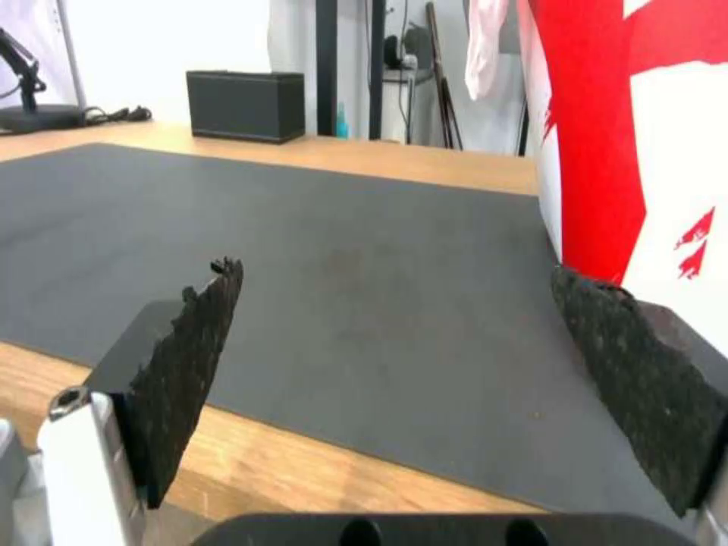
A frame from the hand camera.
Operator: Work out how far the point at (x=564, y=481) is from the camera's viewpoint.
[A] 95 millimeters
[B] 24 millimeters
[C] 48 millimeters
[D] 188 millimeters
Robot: D
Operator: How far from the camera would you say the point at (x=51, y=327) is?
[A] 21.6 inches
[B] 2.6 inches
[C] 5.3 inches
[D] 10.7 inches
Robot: D
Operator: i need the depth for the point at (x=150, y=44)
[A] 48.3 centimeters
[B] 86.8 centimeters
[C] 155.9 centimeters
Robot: B
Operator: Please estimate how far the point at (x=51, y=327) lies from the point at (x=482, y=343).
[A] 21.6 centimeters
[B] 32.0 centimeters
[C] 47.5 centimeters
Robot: B
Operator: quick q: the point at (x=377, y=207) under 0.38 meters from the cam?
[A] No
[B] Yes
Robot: A
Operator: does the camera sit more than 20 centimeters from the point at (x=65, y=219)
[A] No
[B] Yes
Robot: B
